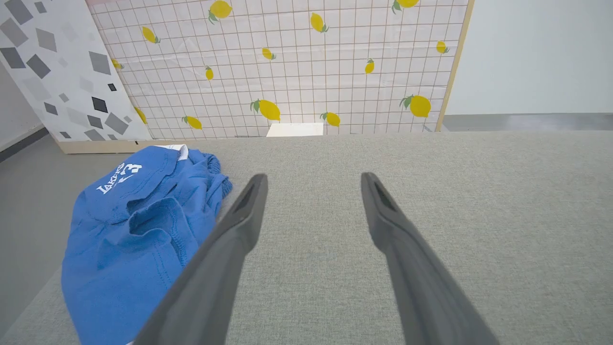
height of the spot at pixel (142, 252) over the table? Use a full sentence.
Relative to the table, the height of the spot at pixel (142, 252) is 36 mm.
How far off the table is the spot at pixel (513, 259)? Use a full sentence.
The spot at pixel (513, 259) is 0 mm above the table.
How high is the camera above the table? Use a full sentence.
The lens's height over the table is 223 mm.
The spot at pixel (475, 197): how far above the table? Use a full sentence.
Measured up from the table, the spot at pixel (475, 197) is at 0 mm.
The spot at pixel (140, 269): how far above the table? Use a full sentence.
Measured up from the table, the spot at pixel (140, 269) is at 36 mm.
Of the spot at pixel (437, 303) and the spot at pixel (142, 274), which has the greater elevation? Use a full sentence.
The one that's higher is the spot at pixel (437, 303).
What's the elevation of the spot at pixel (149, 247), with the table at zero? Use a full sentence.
The spot at pixel (149, 247) is 38 mm above the table.
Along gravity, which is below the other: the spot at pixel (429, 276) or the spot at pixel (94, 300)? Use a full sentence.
Of the spot at pixel (429, 276) and the spot at pixel (94, 300), the spot at pixel (94, 300) is lower.
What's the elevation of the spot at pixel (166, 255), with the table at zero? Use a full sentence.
Measured up from the table, the spot at pixel (166, 255) is at 37 mm.
